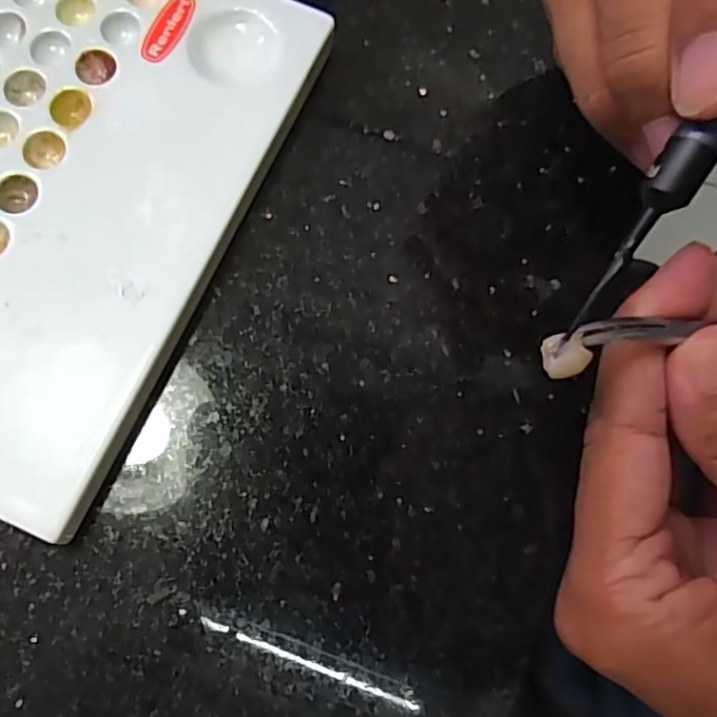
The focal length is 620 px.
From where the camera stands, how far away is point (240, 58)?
17.0 cm

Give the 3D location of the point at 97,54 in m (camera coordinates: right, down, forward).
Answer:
(-0.070, -0.081, 0.163)

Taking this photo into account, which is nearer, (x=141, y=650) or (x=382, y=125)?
(x=141, y=650)

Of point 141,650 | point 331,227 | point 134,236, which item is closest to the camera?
point 141,650

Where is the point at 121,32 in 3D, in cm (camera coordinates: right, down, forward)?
(-6.4, -8.8, 16.7)

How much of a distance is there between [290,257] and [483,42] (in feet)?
0.294

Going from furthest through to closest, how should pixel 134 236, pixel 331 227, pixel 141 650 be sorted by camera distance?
pixel 331 227 → pixel 134 236 → pixel 141 650

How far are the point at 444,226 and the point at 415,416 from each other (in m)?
0.053

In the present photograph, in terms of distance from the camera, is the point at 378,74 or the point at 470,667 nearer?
the point at 470,667

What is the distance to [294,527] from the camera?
0.469 ft

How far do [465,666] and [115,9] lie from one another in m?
0.189

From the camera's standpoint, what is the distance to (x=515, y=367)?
0.543 ft

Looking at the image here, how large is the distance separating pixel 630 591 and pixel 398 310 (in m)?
0.083

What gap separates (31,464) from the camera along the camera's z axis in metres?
0.126

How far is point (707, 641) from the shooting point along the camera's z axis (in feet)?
0.429

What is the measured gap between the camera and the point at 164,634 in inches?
5.14

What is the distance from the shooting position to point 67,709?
0.122 metres

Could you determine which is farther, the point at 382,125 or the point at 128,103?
the point at 382,125

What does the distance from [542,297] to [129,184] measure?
110mm

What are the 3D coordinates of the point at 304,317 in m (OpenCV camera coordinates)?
(-0.014, -0.010, 0.161)

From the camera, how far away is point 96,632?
12.8 cm

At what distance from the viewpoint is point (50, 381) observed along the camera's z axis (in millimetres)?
132

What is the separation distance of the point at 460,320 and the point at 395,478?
45 mm
